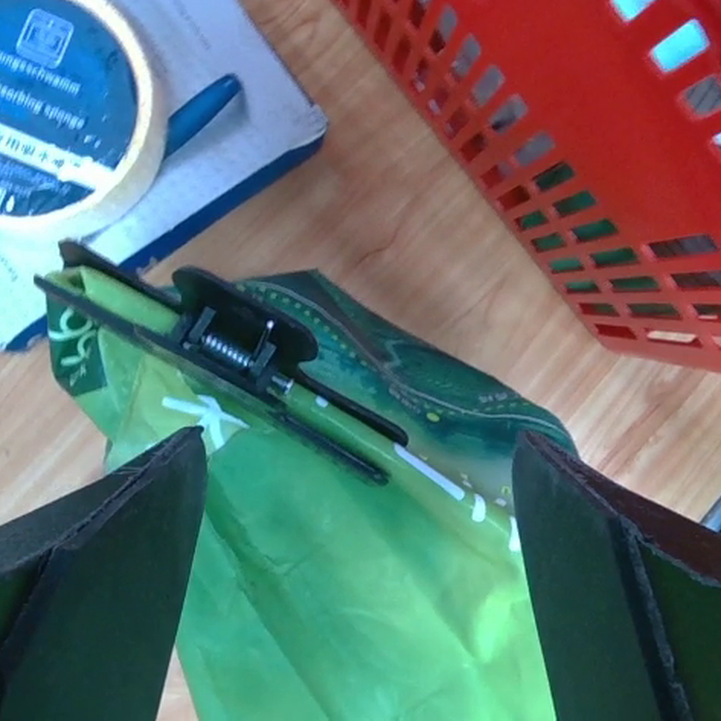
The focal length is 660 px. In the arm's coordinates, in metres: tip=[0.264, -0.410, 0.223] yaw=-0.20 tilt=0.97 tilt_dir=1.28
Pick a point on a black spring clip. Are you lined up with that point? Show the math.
Black spring clip: pixel (232, 348)
Going straight down, the gripper lands at: (350, 436)
Gap right in the image ≈ -0.028 m
Gap up in the image ≈ 0.020 m
Image right, in the arm's axes = (cos(yaw), sin(yaw)) = (cos(-0.20), sin(-0.20)) = (0.980, -0.199)
Image up, in the arm's axes = (-sin(yaw), cos(yaw)) = (0.199, 0.980)
Move = gap right × image right + gap up × image up = -0.028 × (0.980, -0.199) + 0.020 × (0.199, 0.980) = (-0.023, 0.025) m
Goal = tip + move = (0.264, -0.410) + (-0.023, 0.025) = (0.241, -0.385) m
Distance to move = √((-0.023)² + 0.025²) = 0.034 m
Lined up (within 0.02 m)? 0.034 ≥ 0.02, so no
